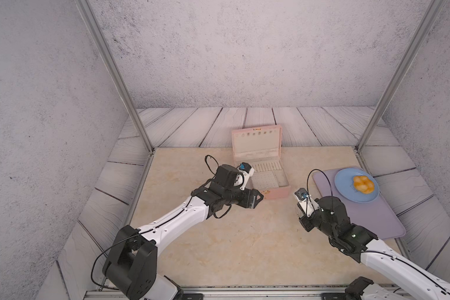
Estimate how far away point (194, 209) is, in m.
0.560
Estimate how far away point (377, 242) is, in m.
0.551
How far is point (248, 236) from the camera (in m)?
0.908
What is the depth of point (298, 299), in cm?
76.1
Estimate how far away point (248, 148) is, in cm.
101.0
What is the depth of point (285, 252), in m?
0.868
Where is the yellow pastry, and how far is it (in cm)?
(362, 184), 103.2 cm
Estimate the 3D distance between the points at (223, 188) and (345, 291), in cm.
49.7
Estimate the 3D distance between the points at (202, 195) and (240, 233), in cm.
36.6
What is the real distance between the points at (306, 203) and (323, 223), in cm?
7.5
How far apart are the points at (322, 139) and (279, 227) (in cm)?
58.0
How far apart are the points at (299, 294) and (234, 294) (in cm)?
22.7
